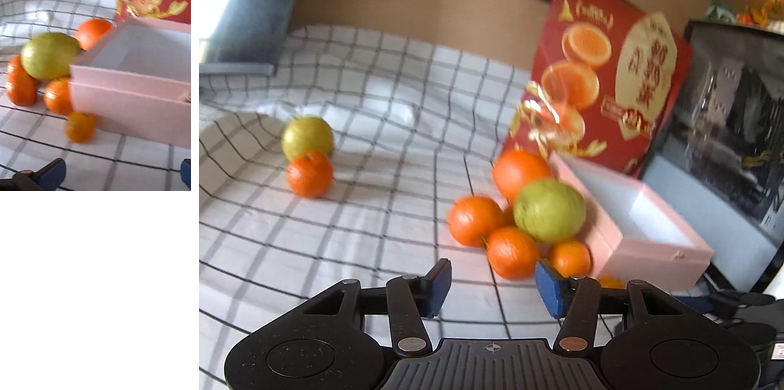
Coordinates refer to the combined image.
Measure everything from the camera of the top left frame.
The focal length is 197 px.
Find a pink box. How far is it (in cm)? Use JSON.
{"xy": [175, 105], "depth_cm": 15.5}
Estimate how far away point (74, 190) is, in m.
0.149
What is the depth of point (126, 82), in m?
0.157
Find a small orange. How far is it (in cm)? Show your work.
Position in the image: (80, 126)
Edges: (78, 143), (82, 112)
Apparent size = √((82 − 78)² + (143 − 112)²) = 31 px
Physical size ≈ 2.9 cm
Depth = focal length × physical size ÷ apparent size = 197 × 2.9 ÷ 31 = 18.4 cm
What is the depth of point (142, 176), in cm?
16.0
